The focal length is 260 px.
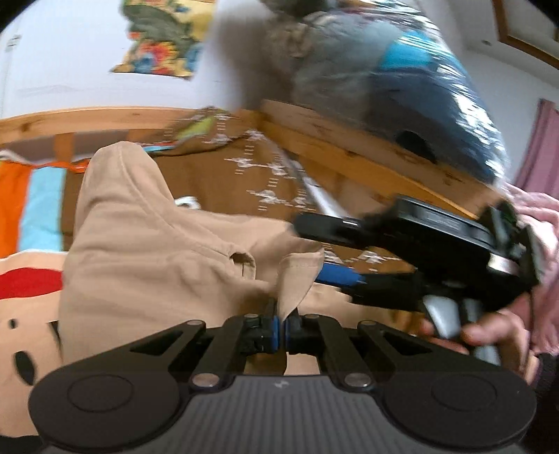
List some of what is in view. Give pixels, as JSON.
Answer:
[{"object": "garment", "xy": [150, 244]}, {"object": "bedding", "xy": [31, 210]}]

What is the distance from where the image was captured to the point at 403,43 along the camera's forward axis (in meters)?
0.345

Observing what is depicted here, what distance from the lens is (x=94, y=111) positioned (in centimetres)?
40.3

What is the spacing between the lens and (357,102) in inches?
17.25

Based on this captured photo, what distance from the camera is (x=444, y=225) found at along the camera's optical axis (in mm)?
133

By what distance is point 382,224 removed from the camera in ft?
0.475

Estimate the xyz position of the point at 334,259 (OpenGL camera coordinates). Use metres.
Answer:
(0.080, -0.025, -0.397)

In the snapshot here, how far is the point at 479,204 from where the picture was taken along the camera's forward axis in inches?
14.70

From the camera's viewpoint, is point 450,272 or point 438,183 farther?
point 438,183

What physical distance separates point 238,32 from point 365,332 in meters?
0.807

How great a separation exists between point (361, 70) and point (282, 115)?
31.0 centimetres

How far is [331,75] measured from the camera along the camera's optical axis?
43.9 cm

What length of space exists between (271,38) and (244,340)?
2.241 ft

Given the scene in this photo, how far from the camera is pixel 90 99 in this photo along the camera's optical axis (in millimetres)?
420

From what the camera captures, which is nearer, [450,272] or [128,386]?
[128,386]

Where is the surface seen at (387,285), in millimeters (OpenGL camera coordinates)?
(81, -33, -188)

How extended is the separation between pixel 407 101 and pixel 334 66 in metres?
0.163

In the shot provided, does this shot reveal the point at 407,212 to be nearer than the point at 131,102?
Yes
